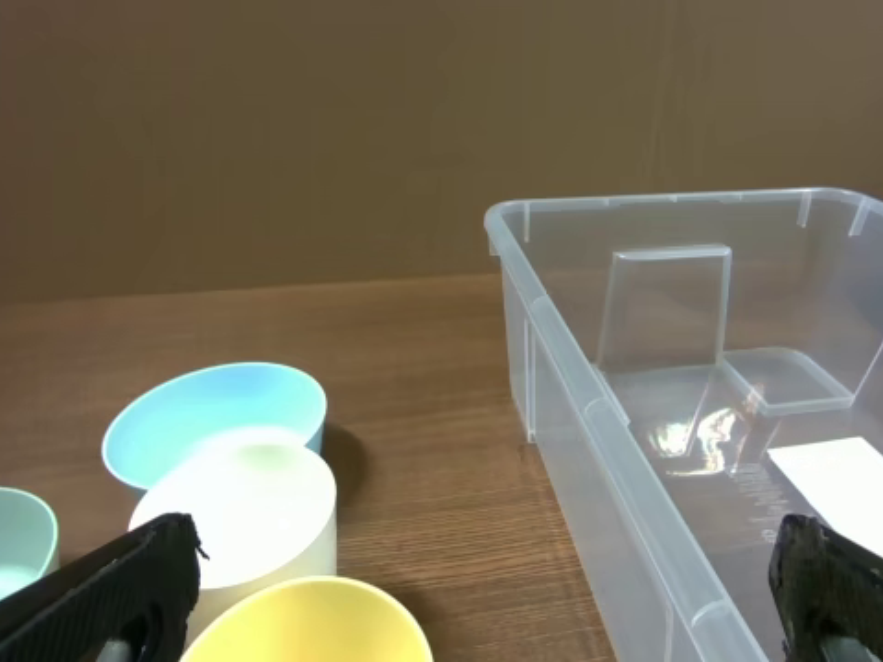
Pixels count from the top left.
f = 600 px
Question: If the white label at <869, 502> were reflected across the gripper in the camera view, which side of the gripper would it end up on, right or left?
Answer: left

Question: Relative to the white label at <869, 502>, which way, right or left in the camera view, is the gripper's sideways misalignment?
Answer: left

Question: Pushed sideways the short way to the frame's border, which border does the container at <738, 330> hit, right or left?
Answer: right

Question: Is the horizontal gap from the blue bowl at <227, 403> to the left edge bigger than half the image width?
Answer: no

